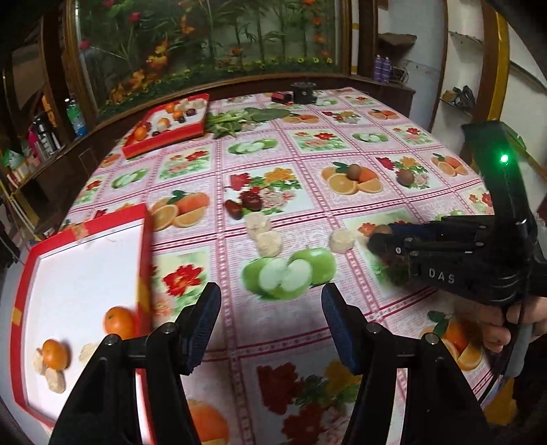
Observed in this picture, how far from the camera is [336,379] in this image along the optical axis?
0.399ft

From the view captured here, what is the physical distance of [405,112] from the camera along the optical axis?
1253mm

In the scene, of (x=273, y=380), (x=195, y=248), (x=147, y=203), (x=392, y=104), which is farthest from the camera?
(x=392, y=104)

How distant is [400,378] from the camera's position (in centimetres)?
11.1

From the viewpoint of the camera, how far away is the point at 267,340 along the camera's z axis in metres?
0.15

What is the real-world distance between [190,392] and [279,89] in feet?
4.68

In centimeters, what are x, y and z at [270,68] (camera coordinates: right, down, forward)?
(-0.7, -104.5, 106.3)

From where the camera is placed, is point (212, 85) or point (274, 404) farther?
point (212, 85)

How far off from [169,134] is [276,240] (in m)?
0.35

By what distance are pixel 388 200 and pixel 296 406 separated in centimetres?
25.0

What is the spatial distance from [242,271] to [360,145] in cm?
31.3

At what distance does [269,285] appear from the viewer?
0.593 feet

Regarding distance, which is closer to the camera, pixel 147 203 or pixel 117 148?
pixel 147 203

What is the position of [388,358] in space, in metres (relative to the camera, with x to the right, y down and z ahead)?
(0.041, 0.044, 0.056)

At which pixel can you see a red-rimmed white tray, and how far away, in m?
(144,246), 0.187 m

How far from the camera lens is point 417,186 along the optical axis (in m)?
0.26

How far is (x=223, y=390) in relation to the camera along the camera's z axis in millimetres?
120

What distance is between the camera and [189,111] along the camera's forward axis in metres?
0.47
